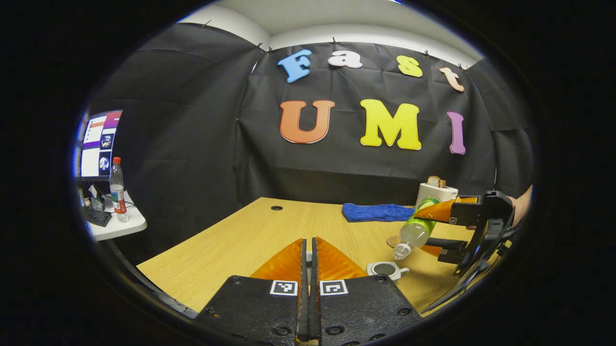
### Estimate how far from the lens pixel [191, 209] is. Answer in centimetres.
About 57.0 cm.

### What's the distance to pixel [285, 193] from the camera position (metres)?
About 0.799 m.

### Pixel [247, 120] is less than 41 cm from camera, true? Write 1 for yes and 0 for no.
0

